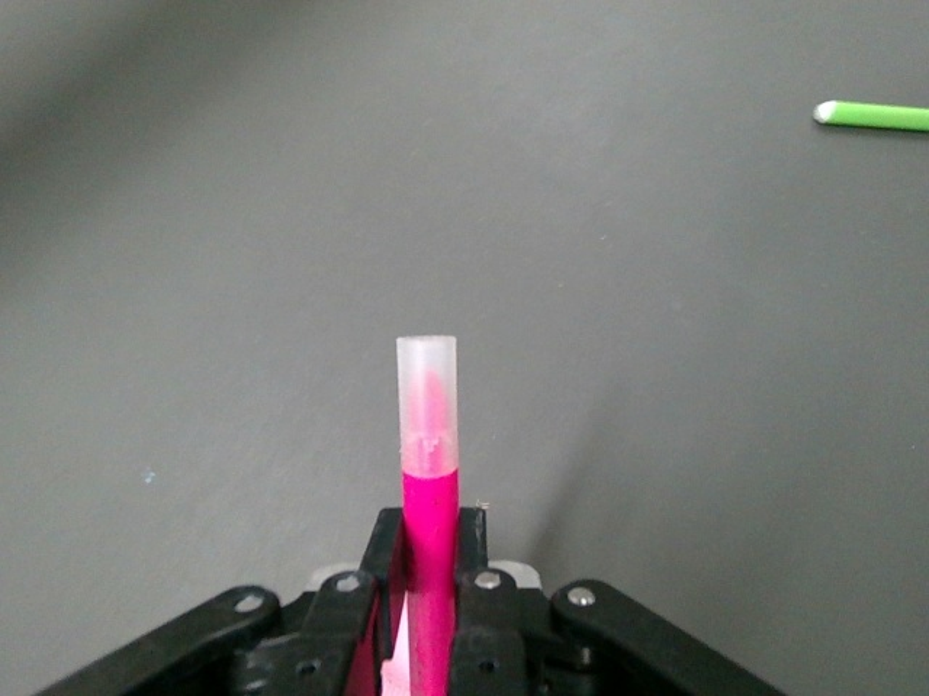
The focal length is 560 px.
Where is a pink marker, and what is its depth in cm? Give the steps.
Position in the image: (427, 377)
Opposite edges: (404, 516), (456, 515)
Apparent size = √((456 − 404)² + (516 − 515)²) = 52 px
True size ≈ 1.4 cm
Depth = focal length × true size ÷ apparent size = 560 × 1.4 ÷ 52 = 15.1 cm
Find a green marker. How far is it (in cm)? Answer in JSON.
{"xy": [860, 115], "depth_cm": 43.5}
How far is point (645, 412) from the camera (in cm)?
37.1
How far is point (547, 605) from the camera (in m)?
0.118
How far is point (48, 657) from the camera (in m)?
0.318
